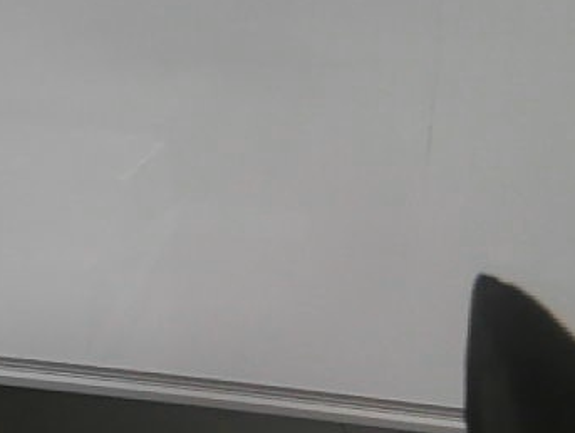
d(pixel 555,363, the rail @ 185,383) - 344 millimeters
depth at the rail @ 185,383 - 425 millimeters
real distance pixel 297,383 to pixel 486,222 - 129 millimeters
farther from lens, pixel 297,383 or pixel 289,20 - pixel 297,383
